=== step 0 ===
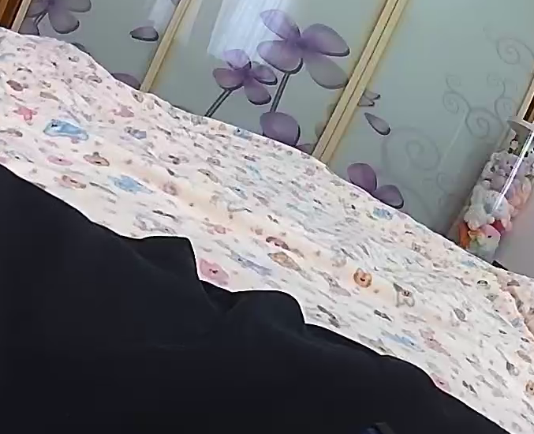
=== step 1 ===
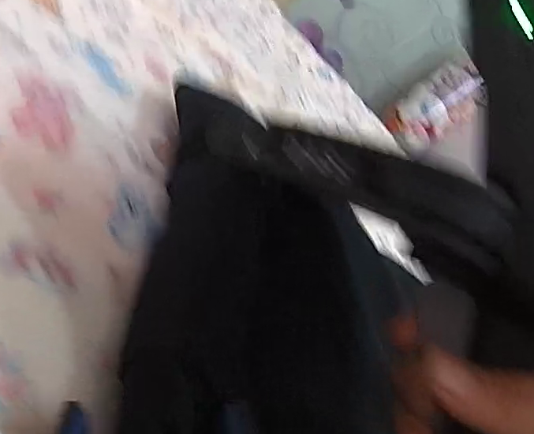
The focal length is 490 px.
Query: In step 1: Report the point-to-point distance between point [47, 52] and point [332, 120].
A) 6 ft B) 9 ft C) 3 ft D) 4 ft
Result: C
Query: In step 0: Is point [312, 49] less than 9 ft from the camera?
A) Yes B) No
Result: A
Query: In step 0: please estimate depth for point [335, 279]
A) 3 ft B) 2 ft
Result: B
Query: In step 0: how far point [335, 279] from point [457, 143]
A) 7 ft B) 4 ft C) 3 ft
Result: A
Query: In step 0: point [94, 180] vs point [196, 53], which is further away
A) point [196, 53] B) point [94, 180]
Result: A
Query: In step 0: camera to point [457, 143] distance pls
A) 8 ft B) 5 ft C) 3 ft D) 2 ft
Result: A
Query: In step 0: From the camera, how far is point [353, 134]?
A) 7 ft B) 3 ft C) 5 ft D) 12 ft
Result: A
